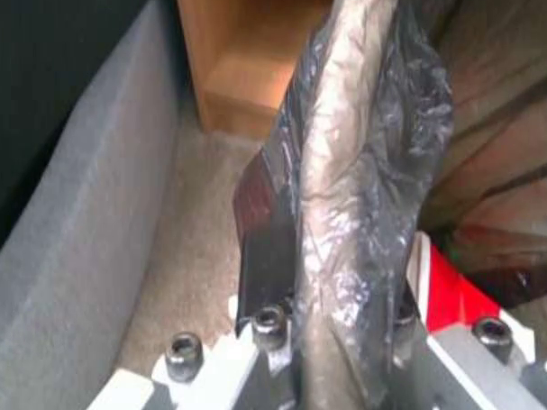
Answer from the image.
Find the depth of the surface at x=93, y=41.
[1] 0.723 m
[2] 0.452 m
2
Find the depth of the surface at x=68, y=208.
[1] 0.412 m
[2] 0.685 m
1
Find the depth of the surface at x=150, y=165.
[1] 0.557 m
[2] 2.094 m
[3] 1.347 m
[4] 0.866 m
1
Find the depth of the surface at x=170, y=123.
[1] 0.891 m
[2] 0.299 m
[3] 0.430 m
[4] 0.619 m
4
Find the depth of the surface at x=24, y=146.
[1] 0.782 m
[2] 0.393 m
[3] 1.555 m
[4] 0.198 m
2
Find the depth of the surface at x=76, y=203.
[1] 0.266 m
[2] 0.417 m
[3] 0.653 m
2
